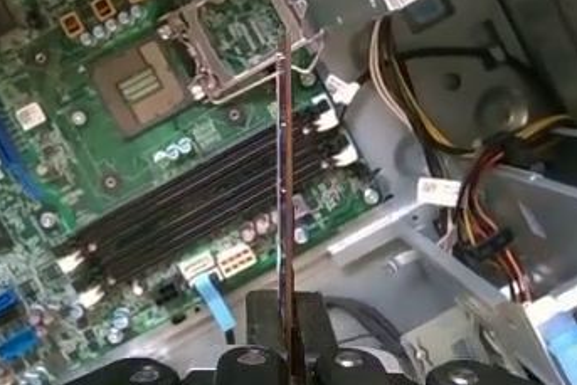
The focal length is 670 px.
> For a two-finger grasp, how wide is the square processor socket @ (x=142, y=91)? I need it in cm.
4.1 cm
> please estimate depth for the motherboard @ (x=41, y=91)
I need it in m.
0.350 m
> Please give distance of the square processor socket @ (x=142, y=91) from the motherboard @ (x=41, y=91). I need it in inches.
2.1 in
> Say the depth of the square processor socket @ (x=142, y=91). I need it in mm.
351 mm
